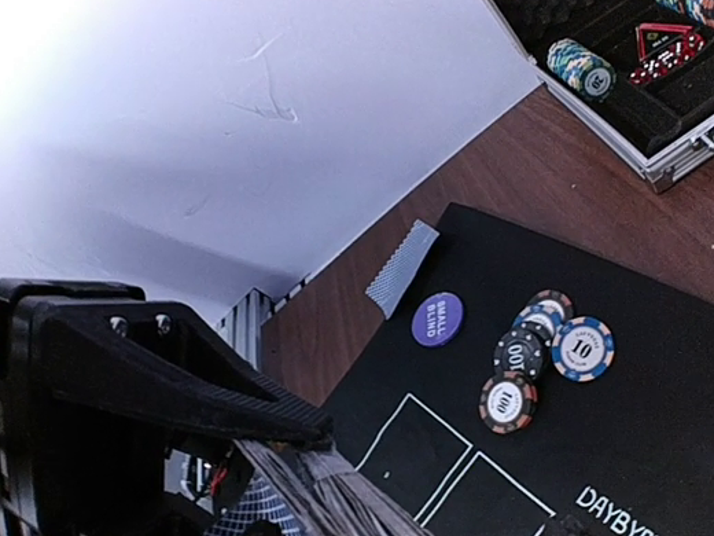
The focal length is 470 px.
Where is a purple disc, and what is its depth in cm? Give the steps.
Location: (440, 315)
Edge pixels: (417, 340), (458, 298)
Size in the image = √((458 - 417)² + (340 - 298)²) = 59 px
Real size ≈ 4.6 cm
Depth = focal length × real size / size in the image = 470 × 4.6 / 59 = 36.6 cm
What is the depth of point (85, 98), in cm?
39.7
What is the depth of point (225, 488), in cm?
42.7
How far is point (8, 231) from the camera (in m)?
0.461
